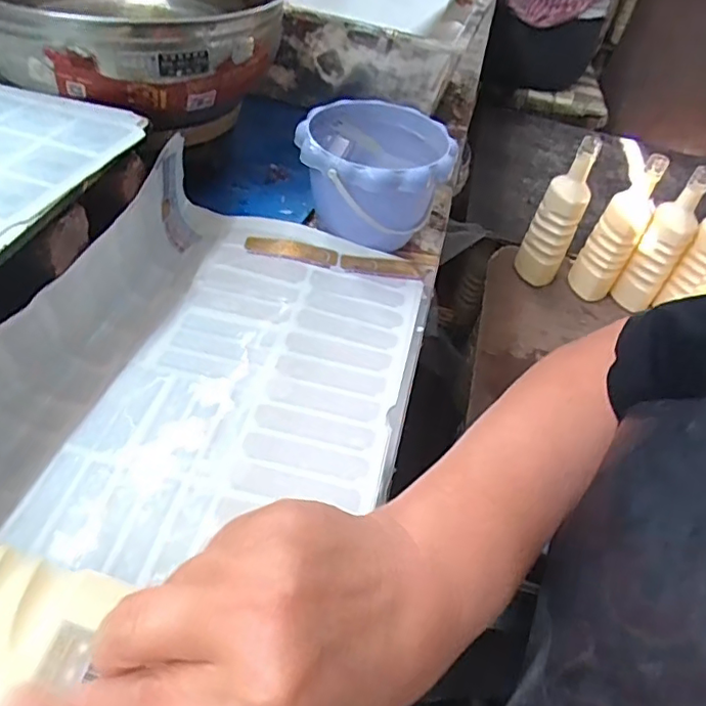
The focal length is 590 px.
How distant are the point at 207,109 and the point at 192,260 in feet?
0.47

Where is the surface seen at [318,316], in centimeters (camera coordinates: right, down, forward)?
(-3.2, -3.4, 55.8)

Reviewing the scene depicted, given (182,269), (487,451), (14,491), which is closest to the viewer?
(487,451)

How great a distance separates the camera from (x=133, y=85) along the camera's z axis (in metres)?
0.52

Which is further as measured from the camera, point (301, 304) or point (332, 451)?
point (301, 304)

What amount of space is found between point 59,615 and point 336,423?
26.7cm

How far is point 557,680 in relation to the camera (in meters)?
0.22

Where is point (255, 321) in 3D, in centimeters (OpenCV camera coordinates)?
(-9.0, -2.9, 54.4)

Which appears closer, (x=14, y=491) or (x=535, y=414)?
(x=535, y=414)

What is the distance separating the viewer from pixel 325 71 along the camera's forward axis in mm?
802

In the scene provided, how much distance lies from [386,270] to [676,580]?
0.46 meters

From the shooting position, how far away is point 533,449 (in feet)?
0.92

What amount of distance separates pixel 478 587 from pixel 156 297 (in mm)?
414

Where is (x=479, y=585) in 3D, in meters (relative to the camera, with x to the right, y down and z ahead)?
(0.050, 0.092, 0.234)

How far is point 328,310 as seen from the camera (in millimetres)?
566

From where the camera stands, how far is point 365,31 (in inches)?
28.94

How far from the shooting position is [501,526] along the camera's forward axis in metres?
0.25

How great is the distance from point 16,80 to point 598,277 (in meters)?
0.93

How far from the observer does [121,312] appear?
50.9cm

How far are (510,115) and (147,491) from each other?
1793 millimetres

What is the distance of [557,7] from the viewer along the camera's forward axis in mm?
2320

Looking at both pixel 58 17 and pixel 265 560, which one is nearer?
pixel 265 560

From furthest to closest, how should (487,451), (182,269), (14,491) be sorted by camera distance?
(182,269) → (14,491) → (487,451)
